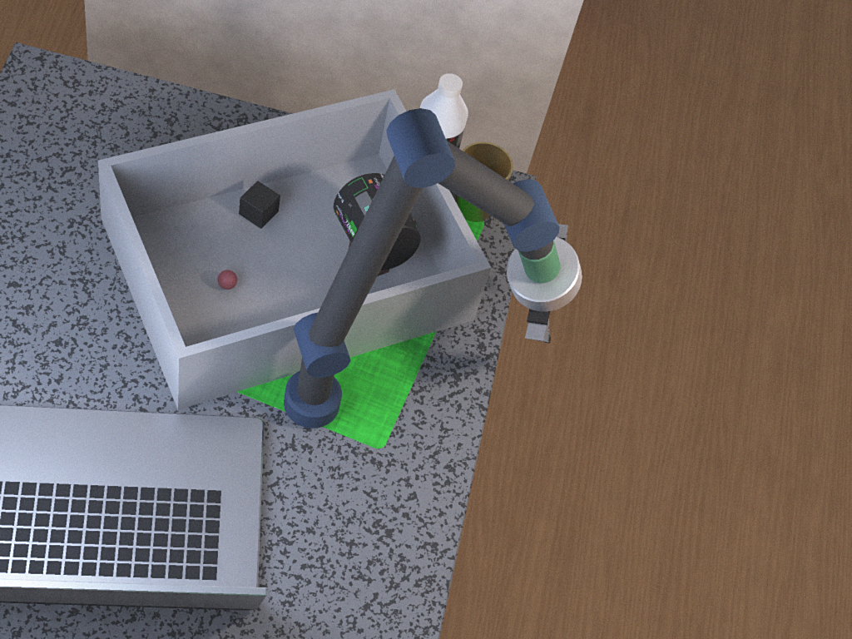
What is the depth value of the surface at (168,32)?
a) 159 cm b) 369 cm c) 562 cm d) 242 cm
d) 242 cm
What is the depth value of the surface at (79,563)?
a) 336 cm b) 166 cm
b) 166 cm
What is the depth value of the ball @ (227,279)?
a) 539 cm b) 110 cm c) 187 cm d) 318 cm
c) 187 cm
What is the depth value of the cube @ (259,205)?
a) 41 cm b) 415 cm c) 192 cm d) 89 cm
c) 192 cm
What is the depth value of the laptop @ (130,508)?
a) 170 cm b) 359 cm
a) 170 cm
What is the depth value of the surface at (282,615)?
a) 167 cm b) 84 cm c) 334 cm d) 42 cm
a) 167 cm
